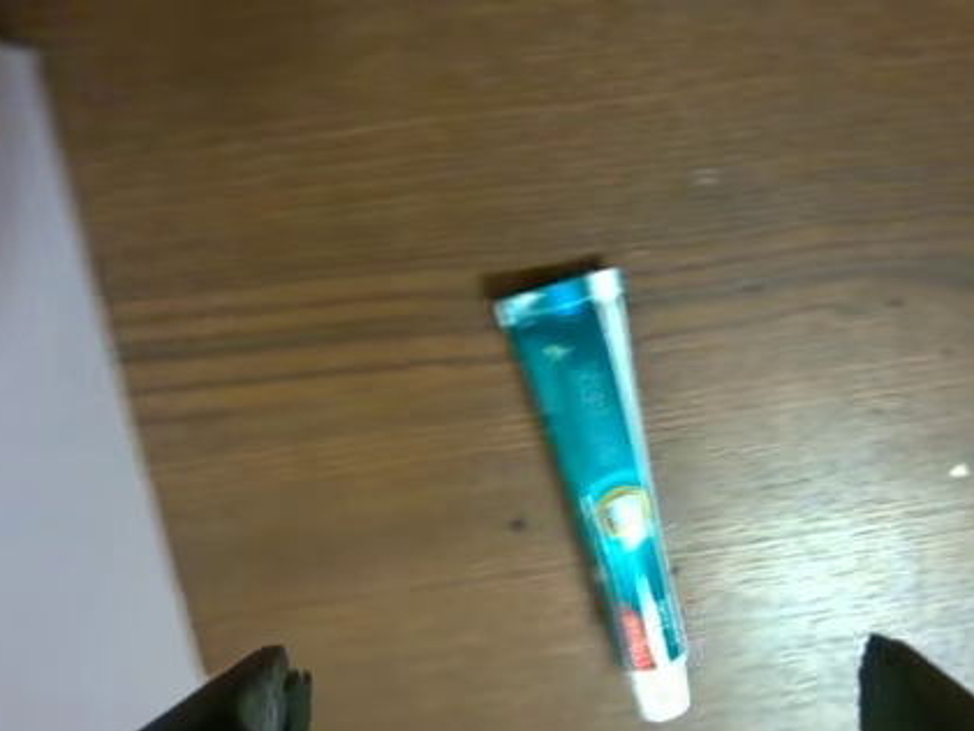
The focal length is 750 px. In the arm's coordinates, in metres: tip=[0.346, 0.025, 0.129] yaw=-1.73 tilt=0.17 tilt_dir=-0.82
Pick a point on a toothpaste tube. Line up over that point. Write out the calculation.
Toothpaste tube: pixel (565, 322)
Going straight down, the gripper lands at: (506, 394)
Error right in the image ≈ 0.018 m
Error up in the image ≈ 0.023 m
Image right, in the arm's axes = (cos(yaw), sin(yaw)) = (cos(-1.73), sin(-1.73)) = (-0.159, -0.987)
Image up, in the arm's axes = (-sin(yaw), cos(yaw)) = (0.987, -0.159)
Move = error right × image right + error up × image up = 0.018 × (-0.159, -0.987) + 0.023 × (0.987, -0.159) = (0.020, -0.021) m
Goal = tip + move = (0.346, 0.025) + (0.020, -0.021) = (0.366, 0.004) m
Distance to move = √(0.020² + (-0.021)²) = 0.029 m
Lined up already (within 0.02 m)? 0.029 ≥ 0.02, so no
